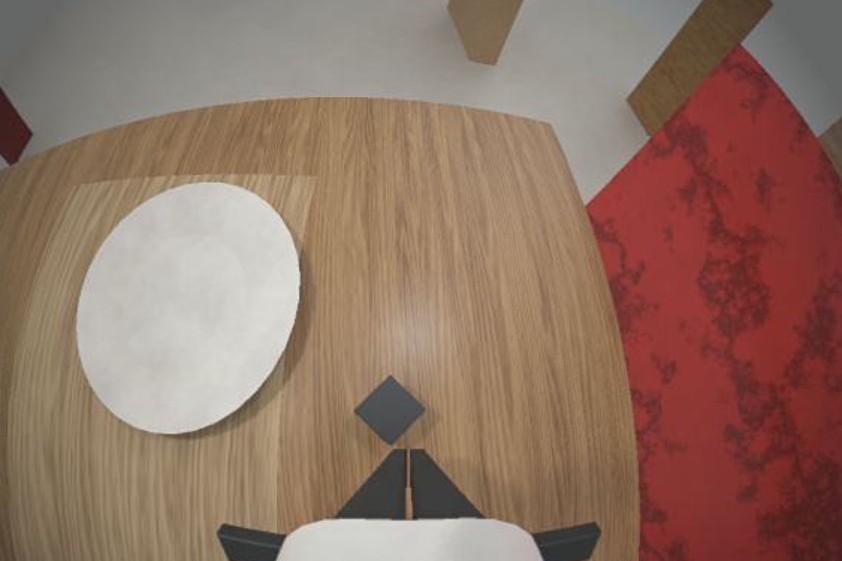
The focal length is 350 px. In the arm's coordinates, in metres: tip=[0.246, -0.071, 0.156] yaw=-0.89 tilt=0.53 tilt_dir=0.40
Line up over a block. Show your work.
Block: pixel (389, 410)
Going straight down, the gripper lands at: (391, 443)
Offset right in the picture ≈ -0.004 m
Offset up in the picture ≈ 0.020 m
Picture right, in the arm's axes = (cos(yaw), sin(yaw)) = (cos(-0.89), sin(-0.89)) = (0.629, -0.777)
Picture up, in the arm's axes = (-sin(yaw), cos(yaw)) = (0.777, 0.629)
Move = offset right × picture right + offset up × picture up = -0.004 × (0.629, -0.777) + 0.020 × (0.777, 0.629) = (0.013, 0.016) m
New position = tip + move = (0.246, -0.071) + (0.013, 0.016) = (0.259, -0.055) m
Distance to move = √(0.013² + 0.016²) = 0.021 m
Lined up before moving (within 0.02 m)? 0.021 ≥ 0.02, so no
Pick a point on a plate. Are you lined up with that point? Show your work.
Plate: pixel (187, 307)
Going straight down, the gripper lands at: (391, 443)
Offset right in the picture ≈ -0.143 m
Offset up in the picture ≈ 0.081 m
Picture right, in the arm's axes = (cos(yaw), sin(yaw)) = (cos(-0.89), sin(-0.89)) = (0.629, -0.777)
Picture up, in the arm's axes = (-sin(yaw), cos(yaw)) = (0.777, 0.629)
Move = offset right × picture right + offset up × picture up = -0.143 × (0.629, -0.777) + 0.081 × (0.777, 0.629) = (-0.027, 0.162) m
New position = tip + move = (0.246, -0.071) + (-0.027, 0.162) = (0.219, 0.091) m
Distance to move = √((-0.027)² + 0.162²) = 0.164 m
Lined up (within 0.02 m)? 0.164 ≥ 0.02, so no
